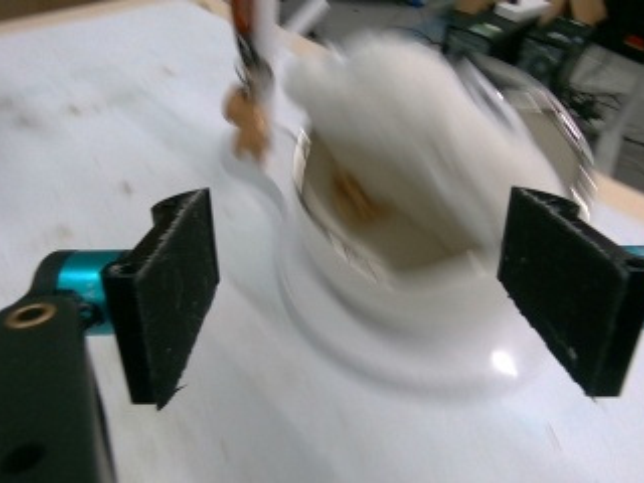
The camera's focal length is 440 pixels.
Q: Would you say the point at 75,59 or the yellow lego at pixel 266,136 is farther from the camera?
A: This image doesn't seem to have a yellow lego in it.
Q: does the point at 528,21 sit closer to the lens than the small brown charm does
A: no
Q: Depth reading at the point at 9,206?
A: 28.4 centimetres
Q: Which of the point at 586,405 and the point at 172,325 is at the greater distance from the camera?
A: the point at 586,405
